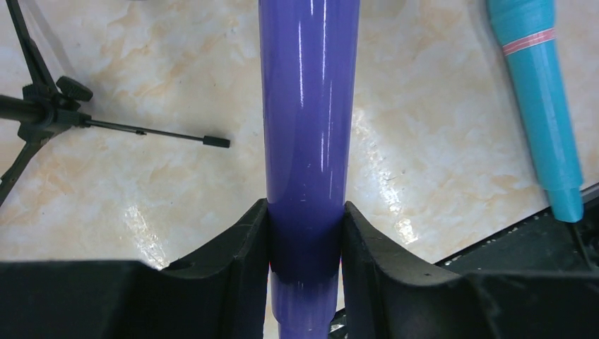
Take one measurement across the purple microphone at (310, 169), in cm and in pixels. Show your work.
True size: about 3.0 cm
Endpoints: (265, 169), (347, 169)
Size in the image = 347 - 265 = 82 px
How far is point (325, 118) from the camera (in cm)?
10.2
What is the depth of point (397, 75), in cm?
27.6
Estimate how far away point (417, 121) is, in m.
0.281
